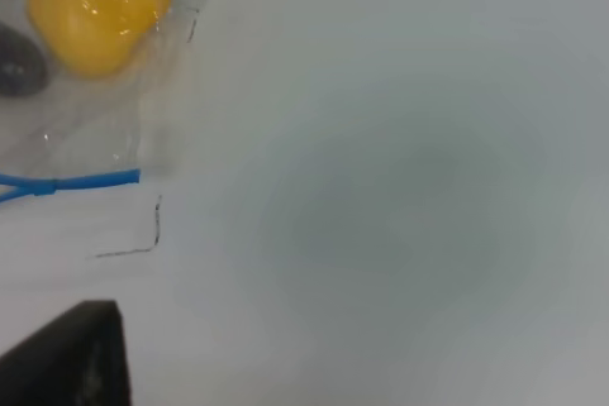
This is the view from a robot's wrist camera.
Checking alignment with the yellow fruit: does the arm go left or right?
left
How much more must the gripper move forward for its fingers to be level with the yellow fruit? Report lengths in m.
0.396 meters
